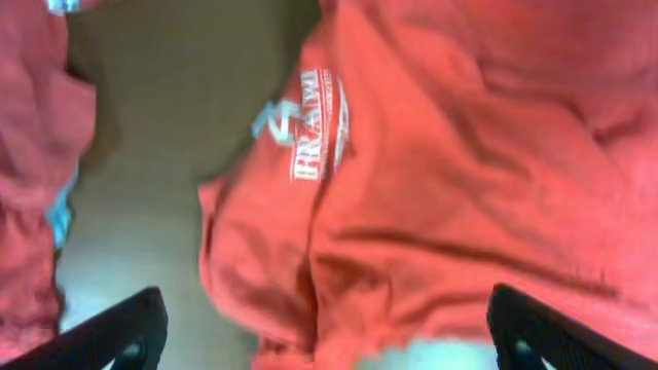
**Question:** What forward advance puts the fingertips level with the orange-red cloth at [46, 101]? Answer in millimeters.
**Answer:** I'd say 222 millimeters.

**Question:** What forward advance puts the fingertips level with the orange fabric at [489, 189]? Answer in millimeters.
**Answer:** I'd say 253 millimeters.

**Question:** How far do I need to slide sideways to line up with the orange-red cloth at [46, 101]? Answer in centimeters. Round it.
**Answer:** Around 25 centimeters left.

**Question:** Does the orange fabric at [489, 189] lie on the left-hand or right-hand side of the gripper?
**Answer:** The orange fabric at [489, 189]? right.

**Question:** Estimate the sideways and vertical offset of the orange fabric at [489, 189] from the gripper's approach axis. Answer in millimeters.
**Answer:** Move 174 millimeters right and 91 millimeters down.

